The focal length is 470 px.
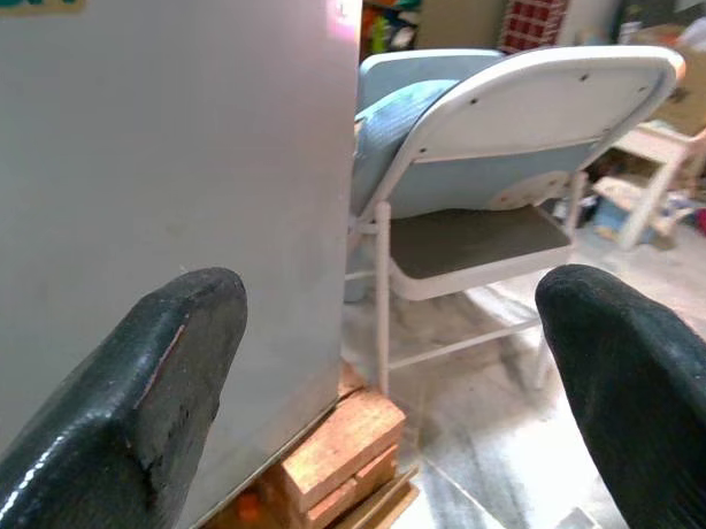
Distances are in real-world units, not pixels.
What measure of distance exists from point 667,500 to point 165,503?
7.0 centimetres

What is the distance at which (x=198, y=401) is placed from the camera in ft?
0.25

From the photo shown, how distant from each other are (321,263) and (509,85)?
0.30 meters

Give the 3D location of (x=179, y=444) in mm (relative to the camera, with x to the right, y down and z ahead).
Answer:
(-26, 27, 70)

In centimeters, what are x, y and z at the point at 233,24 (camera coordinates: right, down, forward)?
(-8.4, -16.9, 32.8)

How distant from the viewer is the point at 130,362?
62 mm

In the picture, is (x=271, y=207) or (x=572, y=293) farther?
(x=271, y=207)

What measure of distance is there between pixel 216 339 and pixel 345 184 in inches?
17.60

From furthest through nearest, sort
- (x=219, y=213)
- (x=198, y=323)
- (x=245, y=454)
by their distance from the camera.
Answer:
(x=245, y=454) → (x=219, y=213) → (x=198, y=323)

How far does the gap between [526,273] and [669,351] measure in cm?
83.4

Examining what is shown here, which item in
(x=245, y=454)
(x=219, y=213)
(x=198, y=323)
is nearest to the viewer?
(x=198, y=323)

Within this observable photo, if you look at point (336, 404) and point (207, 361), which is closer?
point (207, 361)

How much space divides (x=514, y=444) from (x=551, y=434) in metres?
0.09

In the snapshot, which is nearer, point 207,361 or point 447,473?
point 207,361

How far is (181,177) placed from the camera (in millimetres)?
357

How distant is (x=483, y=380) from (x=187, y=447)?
1.07 m

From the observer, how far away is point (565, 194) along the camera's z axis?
91.8cm

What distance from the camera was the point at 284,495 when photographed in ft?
2.42

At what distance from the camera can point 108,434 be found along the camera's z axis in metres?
0.06

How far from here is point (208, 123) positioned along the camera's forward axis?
35.2cm

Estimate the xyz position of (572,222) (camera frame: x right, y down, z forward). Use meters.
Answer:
(0.424, -0.082, 0.905)

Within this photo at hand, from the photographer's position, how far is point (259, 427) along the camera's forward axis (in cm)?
63.6

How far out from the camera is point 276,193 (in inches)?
17.53
